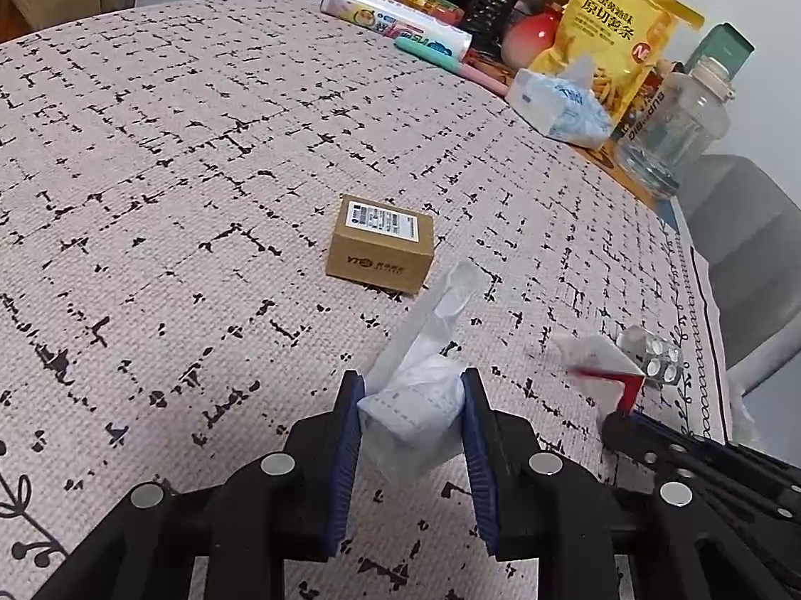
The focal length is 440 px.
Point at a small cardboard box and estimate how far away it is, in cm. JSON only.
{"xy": [380, 242], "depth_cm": 19.2}
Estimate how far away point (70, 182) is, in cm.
16.8
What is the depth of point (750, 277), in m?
0.661
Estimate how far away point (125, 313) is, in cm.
14.5
